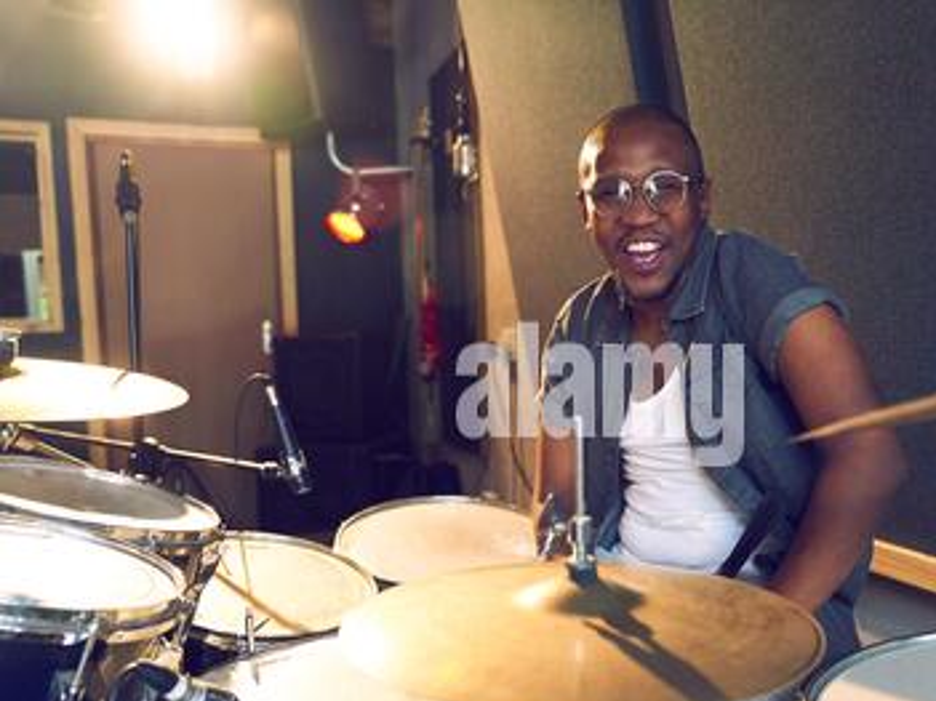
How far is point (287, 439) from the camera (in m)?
1.95
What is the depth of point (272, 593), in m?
1.95
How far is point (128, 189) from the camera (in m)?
2.40
